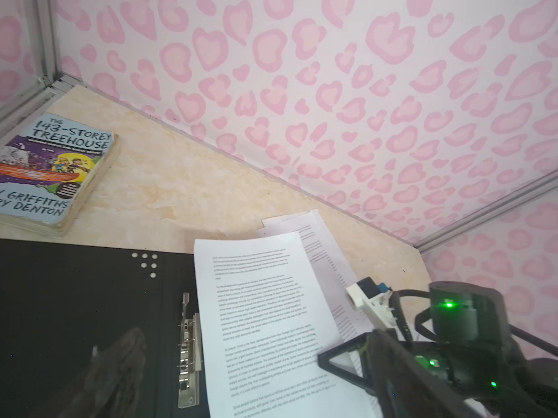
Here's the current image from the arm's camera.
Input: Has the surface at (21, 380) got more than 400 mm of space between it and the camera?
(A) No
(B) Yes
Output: A
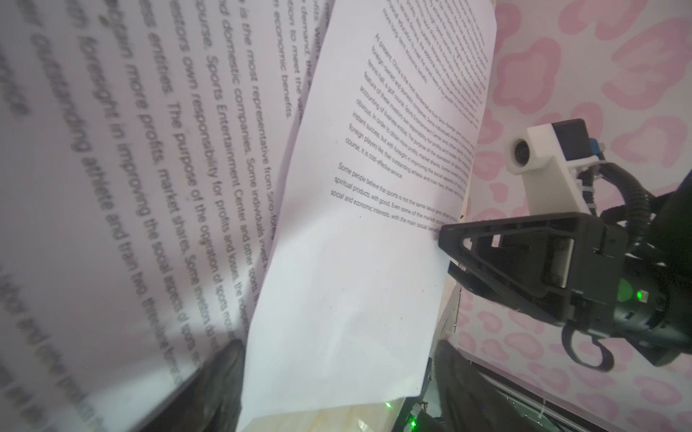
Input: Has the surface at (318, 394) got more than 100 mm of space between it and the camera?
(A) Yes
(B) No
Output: A
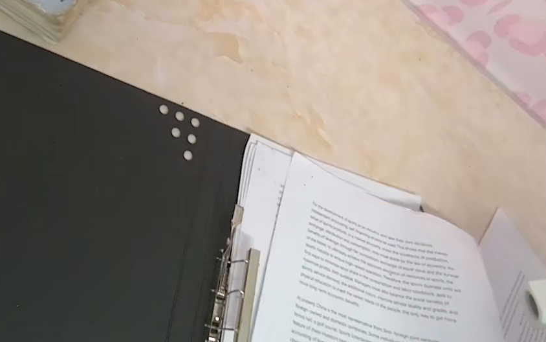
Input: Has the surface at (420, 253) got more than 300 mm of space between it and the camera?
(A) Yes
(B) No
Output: A
